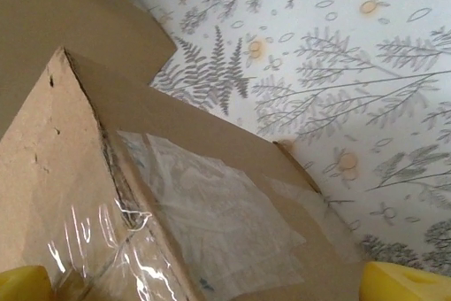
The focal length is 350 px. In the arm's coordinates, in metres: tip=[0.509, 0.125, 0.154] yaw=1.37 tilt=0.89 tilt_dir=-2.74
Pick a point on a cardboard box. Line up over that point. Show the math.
Cardboard box: at (80, 198)
Going straight down, the gripper lands at: (206, 282)
Offset right in the picture ≈ -0.020 m
Offset up in the picture ≈ 0.022 m
Picture right, in the arm's axes = (cos(yaw), sin(yaw)) = (cos(1.37), sin(1.37)) = (0.199, 0.980)
Picture up, in the arm's axes = (-sin(yaw), cos(yaw)) = (-0.980, 0.199)
Move = offset right * picture right + offset up * picture up = -0.020 * (0.199, 0.980) + 0.022 * (-0.980, 0.199) = (-0.026, -0.015) m
Target = tip + move = (0.509, 0.125) + (-0.026, -0.015) = (0.483, 0.110) m
Length of the move = sqrt((-0.026)^2 + (-0.015)^2) = 0.030 m
Lined up already (within 0.02 m)? 0.030 >= 0.02, so no
